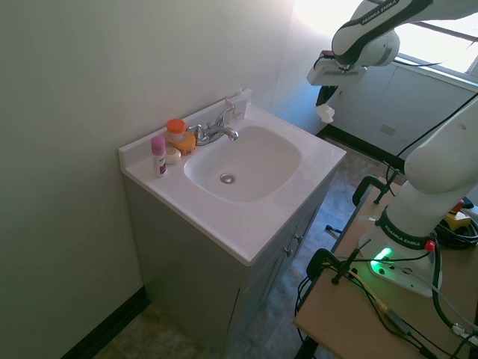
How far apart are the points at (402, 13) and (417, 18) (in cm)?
3.3
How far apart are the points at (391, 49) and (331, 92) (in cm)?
26.1
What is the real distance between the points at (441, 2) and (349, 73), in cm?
37.5
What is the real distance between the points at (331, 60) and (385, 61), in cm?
15.9
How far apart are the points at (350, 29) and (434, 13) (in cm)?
17.5
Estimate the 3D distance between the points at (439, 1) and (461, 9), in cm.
4.5
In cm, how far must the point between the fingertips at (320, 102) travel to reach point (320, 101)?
1.8
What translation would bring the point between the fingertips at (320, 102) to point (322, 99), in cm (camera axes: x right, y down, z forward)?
0.0, -0.5, -2.9
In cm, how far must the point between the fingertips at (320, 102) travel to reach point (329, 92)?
5.5
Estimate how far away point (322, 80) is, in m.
0.93
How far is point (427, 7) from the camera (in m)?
0.58
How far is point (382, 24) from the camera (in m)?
0.64
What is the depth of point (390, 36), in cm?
73.9
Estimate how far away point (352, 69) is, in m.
0.93
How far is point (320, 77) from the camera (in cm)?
91.7
